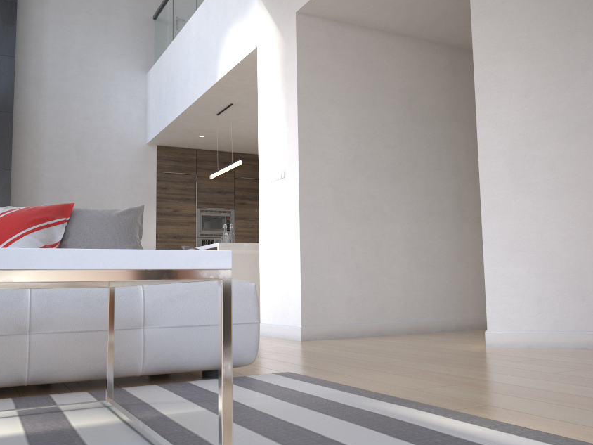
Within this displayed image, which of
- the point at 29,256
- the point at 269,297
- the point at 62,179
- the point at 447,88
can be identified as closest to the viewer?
the point at 29,256

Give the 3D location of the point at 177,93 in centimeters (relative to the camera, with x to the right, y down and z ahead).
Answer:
(-146, -158, 770)

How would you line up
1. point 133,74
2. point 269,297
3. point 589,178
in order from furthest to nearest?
1. point 133,74
2. point 269,297
3. point 589,178

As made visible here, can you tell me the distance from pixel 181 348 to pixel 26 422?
31.3 inches

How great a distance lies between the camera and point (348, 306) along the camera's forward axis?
4750 mm

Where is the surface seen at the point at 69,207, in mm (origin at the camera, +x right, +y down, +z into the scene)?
(-1144, -78, 3178)

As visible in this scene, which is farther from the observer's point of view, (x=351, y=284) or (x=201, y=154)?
(x=201, y=154)

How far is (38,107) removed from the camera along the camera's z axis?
846 centimetres

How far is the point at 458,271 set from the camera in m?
5.27

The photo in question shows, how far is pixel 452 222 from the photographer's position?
5302 millimetres

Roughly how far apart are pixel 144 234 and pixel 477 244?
5.13m

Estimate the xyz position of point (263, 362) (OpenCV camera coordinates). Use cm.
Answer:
(-17, 73, 325)

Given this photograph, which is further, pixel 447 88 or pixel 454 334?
pixel 447 88

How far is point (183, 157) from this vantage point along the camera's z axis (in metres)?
9.30

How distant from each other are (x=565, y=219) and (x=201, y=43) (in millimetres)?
4623

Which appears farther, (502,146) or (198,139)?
(198,139)

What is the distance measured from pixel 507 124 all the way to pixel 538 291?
3.38 ft

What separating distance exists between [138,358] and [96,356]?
0.16 m

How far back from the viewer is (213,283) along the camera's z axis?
8.76 ft

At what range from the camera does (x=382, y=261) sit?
493 centimetres

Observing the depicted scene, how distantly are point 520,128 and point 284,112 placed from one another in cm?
189

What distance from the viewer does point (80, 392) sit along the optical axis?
2336mm

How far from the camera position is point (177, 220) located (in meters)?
9.16
